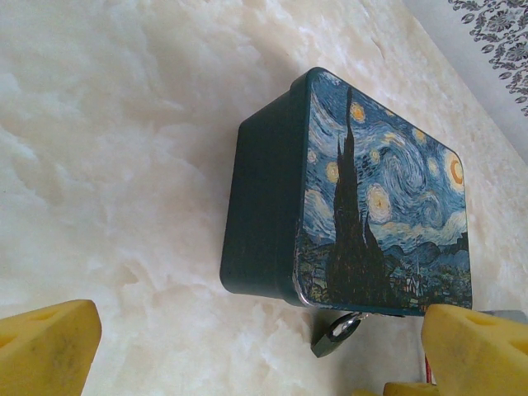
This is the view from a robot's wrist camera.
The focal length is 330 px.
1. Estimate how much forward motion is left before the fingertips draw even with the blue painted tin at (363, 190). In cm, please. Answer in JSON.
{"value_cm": 9.8}
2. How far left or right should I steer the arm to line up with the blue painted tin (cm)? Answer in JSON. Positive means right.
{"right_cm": 5.7}
